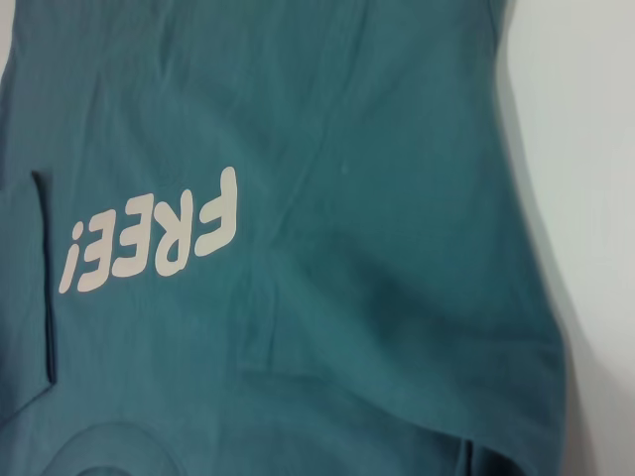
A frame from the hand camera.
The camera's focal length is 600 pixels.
Operator: How far back from the lens is the surface at (112, 329)?
Robot: 370 mm
Operator: The surface at (505, 279) or the surface at (163, 270), which one's closer?
Robot: The surface at (505, 279)
Operator: I'd like the distance from the camera to the surface at (428, 16).
Robot: 276 mm
